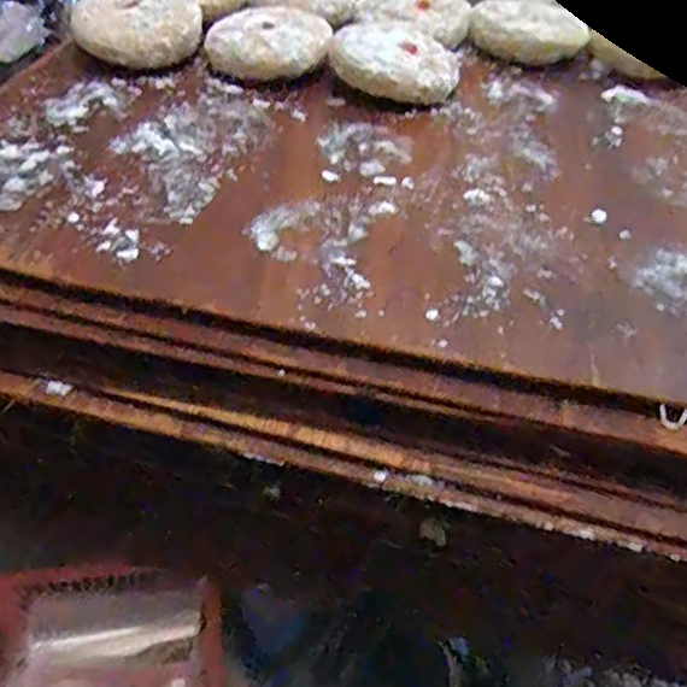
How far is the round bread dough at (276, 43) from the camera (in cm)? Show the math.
Opposite edges: (203, 44), (329, 43)
Physical size ≈ 9.0 cm
Size in pixels = √((329 - 203)² + (44 - 43)²) = 126 px
Focal length ≈ 670 px
Depth = focal length × physical size / size in pixels = 670 × 9.0 / 126 = 47.9 cm
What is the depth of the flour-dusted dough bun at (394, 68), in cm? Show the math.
Opposite edges: (329, 46), (460, 76)
Physical size ≈ 9.3 cm
Size in pixels = √((460 - 329)² + (76 - 46)²) = 134 px
Depth = focal length × physical size / size in pixels = 670 × 9.3 / 134 = 46.5 cm
